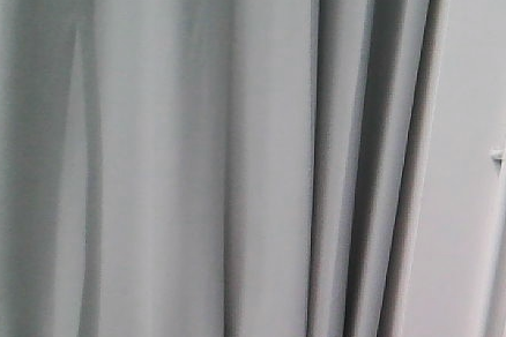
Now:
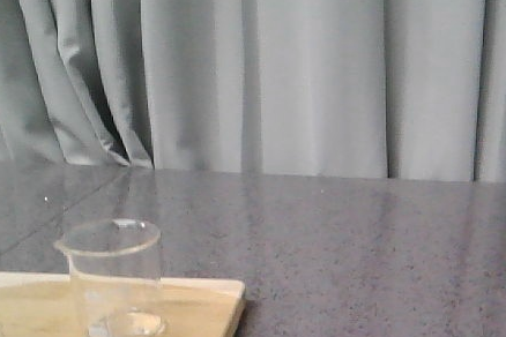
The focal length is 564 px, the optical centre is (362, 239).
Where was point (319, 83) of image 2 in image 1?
[159, 296]
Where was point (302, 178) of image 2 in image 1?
out of view
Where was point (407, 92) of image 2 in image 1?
[244, 301]
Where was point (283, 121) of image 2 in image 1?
[121, 327]
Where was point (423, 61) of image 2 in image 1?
[259, 276]
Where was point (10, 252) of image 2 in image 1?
out of view
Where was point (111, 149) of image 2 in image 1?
out of view
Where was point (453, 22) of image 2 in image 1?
[284, 247]
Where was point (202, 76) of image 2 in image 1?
[38, 287]
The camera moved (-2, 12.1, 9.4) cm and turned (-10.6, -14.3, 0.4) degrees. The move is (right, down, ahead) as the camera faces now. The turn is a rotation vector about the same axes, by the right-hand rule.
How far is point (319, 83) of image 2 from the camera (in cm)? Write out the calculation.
Match in image 1: (159, 296)
Lens distortion: small
Corrected for the turn = (159, 296) rotated by (10.6, 14.3, -0.4) degrees = (308, 191)
Shift in y = 191 - 83 = 108 px
Pixels from centre = 191 - 239 = -48 px
Depth = (focal length * move down - pixels from centre * move ahead) / shift = (564 * 12.1 - (-48) * 9.4) / 108 = (6824.4 - (-451.2)) / 108 = 7275.6 / 108 = 67.4 cm
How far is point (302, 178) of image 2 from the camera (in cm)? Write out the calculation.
Match in image 1: out of view, so can't triangulate
Depth ≈ 71.2 cm
